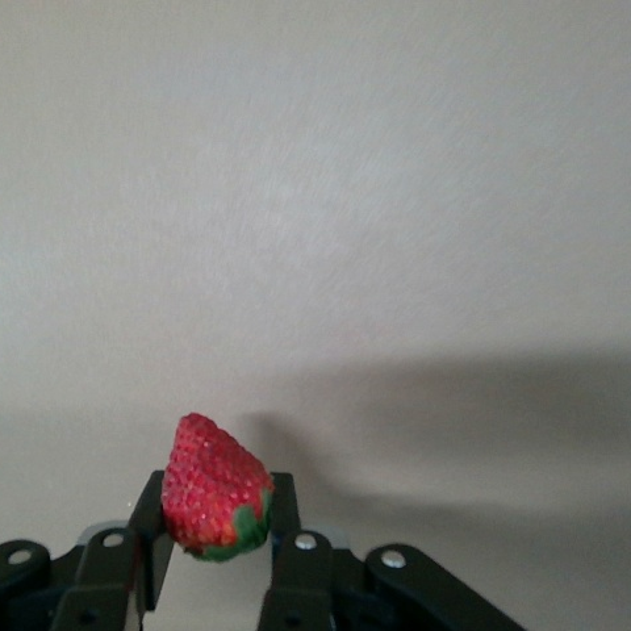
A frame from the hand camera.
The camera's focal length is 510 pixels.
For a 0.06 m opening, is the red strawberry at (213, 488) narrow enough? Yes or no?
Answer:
Yes.
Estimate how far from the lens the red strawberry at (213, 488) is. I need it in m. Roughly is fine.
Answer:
0.13
